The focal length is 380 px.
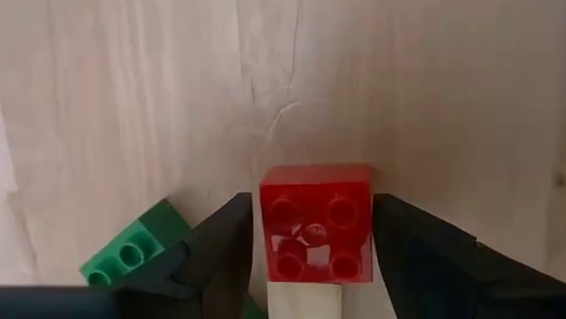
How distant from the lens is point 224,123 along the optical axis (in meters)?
0.125

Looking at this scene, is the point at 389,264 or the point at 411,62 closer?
the point at 389,264

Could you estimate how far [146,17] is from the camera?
12.1 cm

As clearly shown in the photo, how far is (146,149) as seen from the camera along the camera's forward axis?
13.2cm

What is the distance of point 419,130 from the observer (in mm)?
117

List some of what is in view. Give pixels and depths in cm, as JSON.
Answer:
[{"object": "green block", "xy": [135, 252], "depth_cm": 12.2}, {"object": "small red square block", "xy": [317, 223], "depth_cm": 10.4}]

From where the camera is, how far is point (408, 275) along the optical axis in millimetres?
82

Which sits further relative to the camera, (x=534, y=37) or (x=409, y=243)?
(x=534, y=37)

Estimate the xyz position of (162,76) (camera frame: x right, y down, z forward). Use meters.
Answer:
(-0.041, -0.028, 0.125)

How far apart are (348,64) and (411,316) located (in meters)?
0.072

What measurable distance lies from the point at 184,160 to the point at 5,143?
7.2 centimetres

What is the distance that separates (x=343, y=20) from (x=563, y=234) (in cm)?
9.6

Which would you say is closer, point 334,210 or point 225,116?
point 334,210

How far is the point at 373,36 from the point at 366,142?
0.107 ft

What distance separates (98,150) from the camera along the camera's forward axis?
5.28 inches

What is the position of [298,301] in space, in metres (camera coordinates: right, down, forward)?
(0.005, 0.047, 0.124)

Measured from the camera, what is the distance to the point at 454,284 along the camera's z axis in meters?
0.065

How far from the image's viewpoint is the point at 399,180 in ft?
0.399
